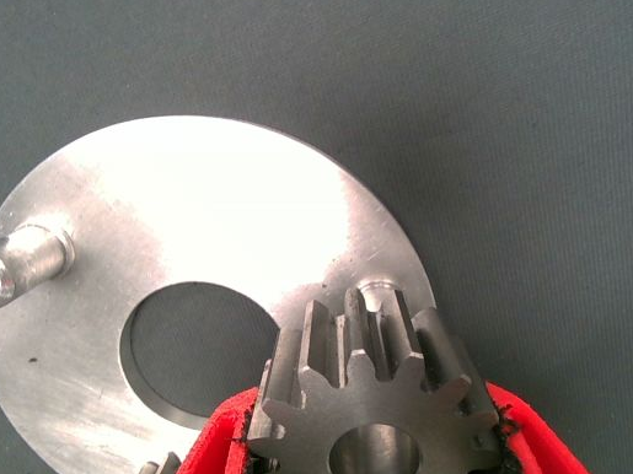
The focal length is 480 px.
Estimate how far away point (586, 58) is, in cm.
10.9
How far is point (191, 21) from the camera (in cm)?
10.9
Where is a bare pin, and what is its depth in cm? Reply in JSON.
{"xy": [7, 265], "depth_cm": 10.1}
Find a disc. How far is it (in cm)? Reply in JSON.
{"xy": [173, 220], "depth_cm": 11.8}
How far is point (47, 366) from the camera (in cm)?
13.5
